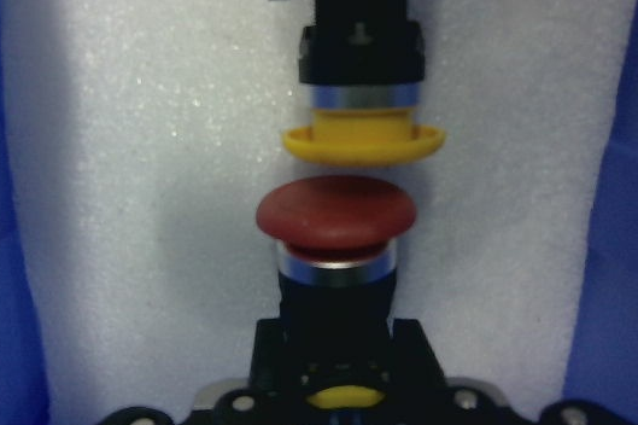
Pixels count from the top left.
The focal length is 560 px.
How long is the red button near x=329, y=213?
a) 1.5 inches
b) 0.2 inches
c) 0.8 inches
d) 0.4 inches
a
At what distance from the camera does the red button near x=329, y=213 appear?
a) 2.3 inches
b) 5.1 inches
b
